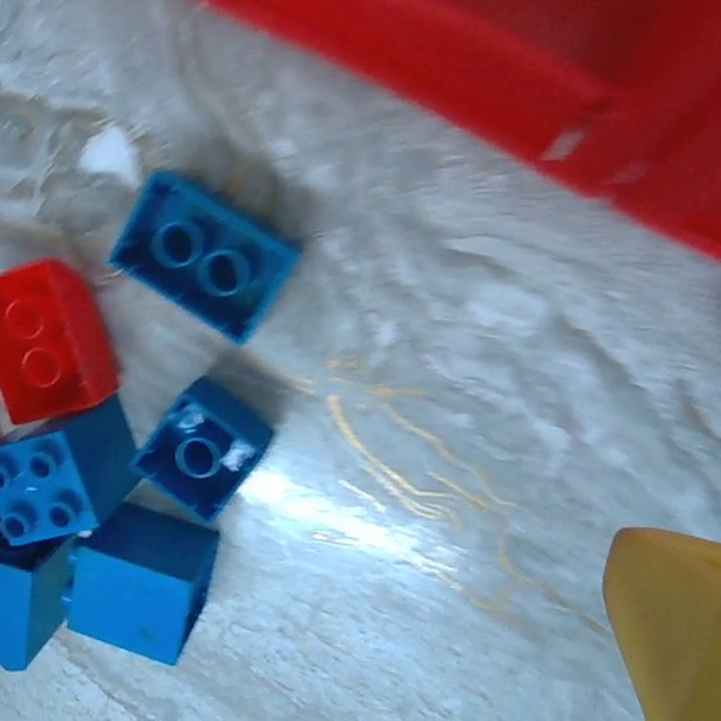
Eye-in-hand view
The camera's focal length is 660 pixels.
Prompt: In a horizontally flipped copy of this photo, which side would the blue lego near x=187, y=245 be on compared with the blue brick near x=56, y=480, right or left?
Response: left

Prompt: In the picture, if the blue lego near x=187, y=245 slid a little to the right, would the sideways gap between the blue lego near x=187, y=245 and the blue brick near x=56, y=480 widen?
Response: yes

